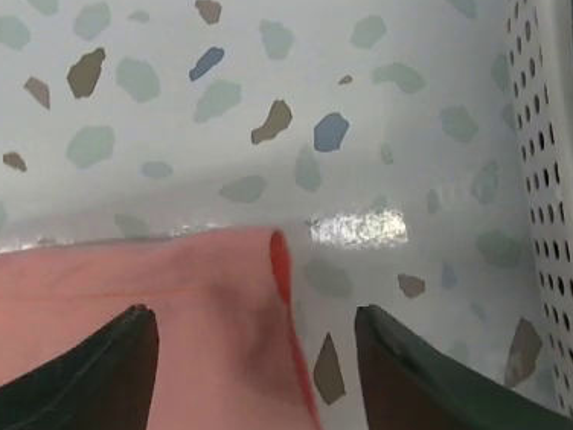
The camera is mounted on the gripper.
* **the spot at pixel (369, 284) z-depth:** 0.23 m
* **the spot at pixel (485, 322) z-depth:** 0.23 m
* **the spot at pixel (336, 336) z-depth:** 0.23 m
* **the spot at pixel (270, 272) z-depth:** 0.23 m
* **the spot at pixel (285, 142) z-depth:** 0.23 m
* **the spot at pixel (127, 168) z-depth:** 0.23 m
